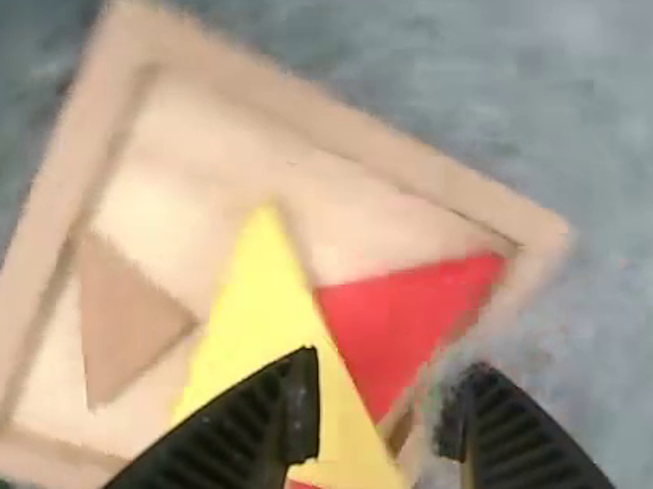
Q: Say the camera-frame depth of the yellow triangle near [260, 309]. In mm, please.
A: 187 mm.
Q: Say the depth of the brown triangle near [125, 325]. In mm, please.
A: 193 mm.
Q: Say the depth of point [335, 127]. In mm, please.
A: 179 mm.
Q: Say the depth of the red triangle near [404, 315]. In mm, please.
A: 194 mm.
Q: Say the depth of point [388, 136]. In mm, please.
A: 181 mm.
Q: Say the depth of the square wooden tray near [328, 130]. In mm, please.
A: 179 mm.
